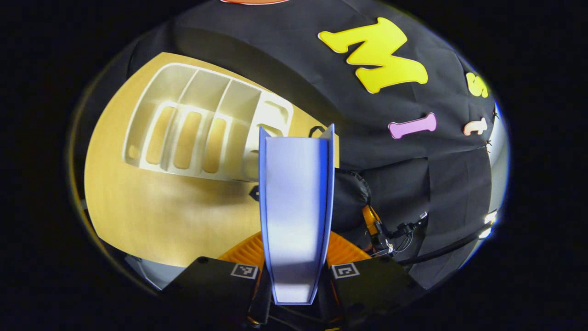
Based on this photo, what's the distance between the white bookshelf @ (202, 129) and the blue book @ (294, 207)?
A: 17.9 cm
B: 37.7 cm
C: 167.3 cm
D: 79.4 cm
B
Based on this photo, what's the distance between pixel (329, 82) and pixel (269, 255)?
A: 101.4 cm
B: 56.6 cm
B
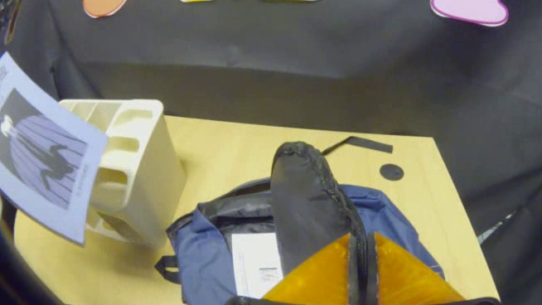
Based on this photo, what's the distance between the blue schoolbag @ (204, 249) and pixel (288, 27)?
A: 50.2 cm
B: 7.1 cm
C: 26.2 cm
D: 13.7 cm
A
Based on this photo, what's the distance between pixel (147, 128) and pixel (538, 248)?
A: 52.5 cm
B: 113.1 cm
B
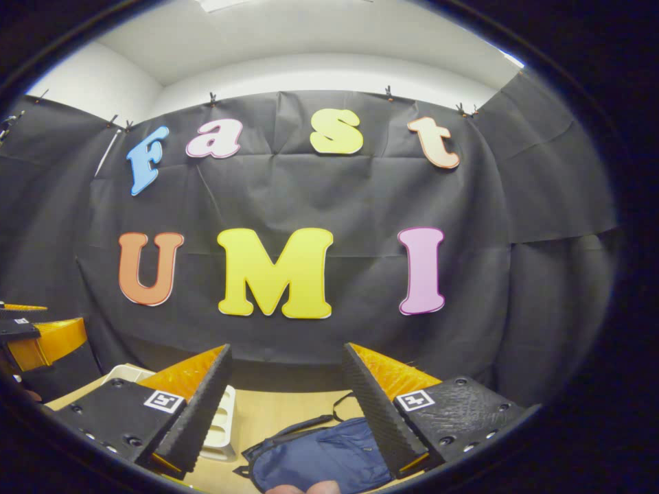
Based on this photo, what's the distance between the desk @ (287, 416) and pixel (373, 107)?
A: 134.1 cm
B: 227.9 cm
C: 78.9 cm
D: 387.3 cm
A
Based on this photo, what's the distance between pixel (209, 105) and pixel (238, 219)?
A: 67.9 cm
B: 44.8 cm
A
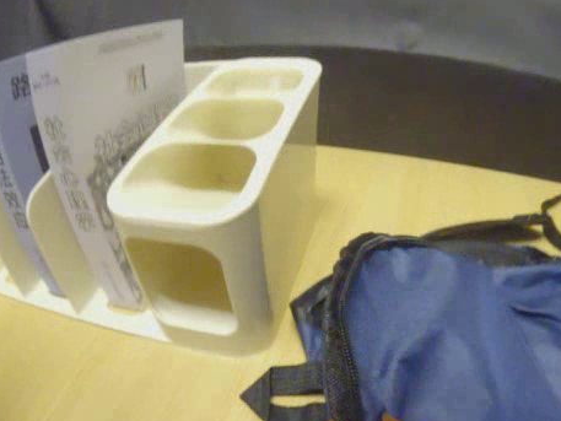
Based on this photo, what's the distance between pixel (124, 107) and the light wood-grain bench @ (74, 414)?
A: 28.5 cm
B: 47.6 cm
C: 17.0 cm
A
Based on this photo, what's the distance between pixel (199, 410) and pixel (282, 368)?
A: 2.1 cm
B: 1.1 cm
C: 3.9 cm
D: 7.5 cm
D
